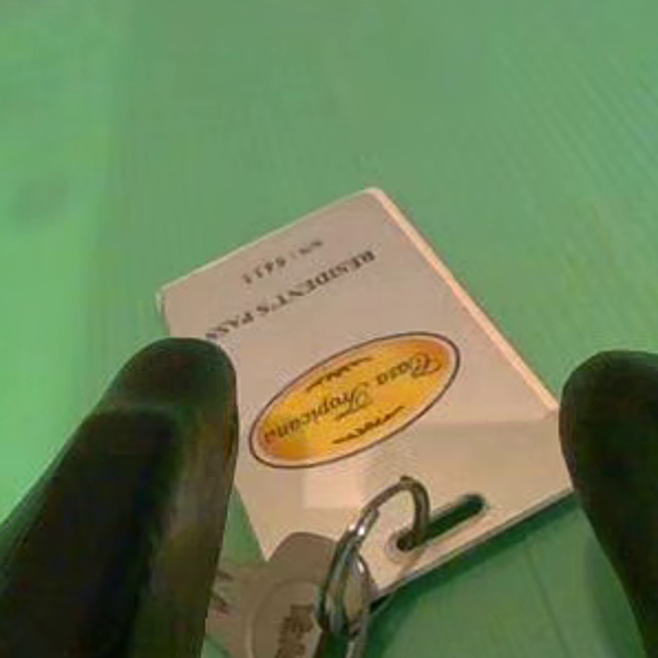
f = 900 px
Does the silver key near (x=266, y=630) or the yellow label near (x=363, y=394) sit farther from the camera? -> The yellow label
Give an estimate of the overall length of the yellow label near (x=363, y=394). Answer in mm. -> 40 millimetres
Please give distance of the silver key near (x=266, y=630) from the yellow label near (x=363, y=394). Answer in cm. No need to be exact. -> 5 centimetres
